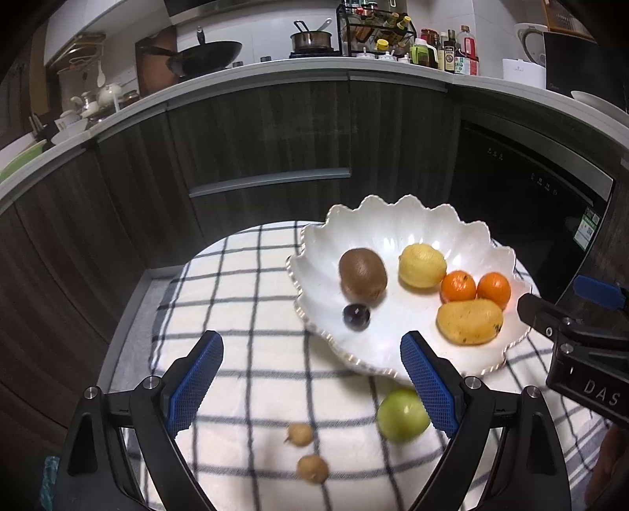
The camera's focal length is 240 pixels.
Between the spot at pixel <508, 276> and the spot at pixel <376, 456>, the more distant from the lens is the spot at pixel <508, 276>.
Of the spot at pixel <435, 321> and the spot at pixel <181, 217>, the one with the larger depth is the spot at pixel <181, 217>.
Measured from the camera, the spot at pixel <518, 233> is 48 cm away.
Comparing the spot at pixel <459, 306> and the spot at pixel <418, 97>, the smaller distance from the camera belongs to the spot at pixel <459, 306>.
